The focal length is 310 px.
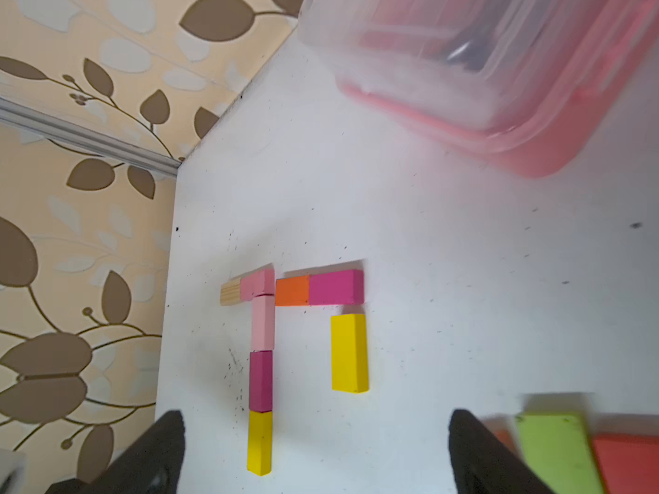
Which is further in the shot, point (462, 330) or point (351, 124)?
point (351, 124)

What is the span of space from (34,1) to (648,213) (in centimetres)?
71.9

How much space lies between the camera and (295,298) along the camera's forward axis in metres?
0.335

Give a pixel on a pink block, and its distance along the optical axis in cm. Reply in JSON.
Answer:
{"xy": [257, 283], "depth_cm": 38.7}

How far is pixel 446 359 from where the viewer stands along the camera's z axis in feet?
0.739

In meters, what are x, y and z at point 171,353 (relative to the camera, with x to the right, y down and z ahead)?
(-0.317, 0.199, 0.603)

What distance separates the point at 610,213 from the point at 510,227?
0.048 meters

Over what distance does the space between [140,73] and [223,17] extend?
20.4 centimetres

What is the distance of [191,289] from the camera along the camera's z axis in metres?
0.578

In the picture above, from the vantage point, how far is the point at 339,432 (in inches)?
10.93

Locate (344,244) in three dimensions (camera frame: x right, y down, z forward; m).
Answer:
(0.014, -0.003, 0.314)

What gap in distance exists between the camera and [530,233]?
0.668ft

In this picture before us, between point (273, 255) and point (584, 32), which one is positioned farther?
point (273, 255)

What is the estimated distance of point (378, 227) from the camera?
28.8 centimetres

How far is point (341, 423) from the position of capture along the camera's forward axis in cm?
27.8

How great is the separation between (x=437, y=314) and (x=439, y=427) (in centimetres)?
7.2

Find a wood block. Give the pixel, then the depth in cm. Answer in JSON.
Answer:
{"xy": [232, 292], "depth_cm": 43.4}

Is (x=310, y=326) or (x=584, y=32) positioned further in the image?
(x=310, y=326)

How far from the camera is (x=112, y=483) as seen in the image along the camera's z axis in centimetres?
6.4
